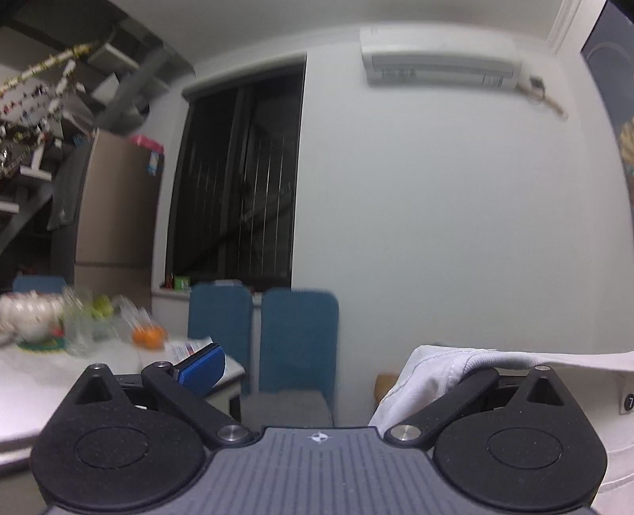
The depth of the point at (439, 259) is 119 centimetres.
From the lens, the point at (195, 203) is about 172 centimetres away.
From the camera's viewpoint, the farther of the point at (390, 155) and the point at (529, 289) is the point at (390, 155).
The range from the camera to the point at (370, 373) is 125 centimetres.
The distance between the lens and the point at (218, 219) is 165 centimetres.
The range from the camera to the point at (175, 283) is 160 centimetres.
